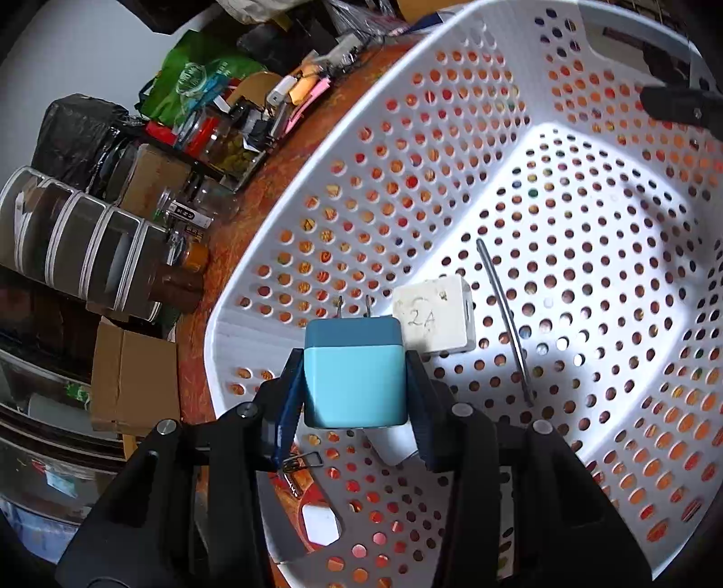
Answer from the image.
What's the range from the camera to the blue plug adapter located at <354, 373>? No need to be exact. 10 cm
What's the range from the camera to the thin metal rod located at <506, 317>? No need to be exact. 15 cm
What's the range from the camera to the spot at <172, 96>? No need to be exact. 67 cm
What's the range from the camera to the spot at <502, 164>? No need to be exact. 18 cm
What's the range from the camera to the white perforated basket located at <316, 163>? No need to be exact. 13 cm
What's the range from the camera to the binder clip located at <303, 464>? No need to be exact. 12 cm
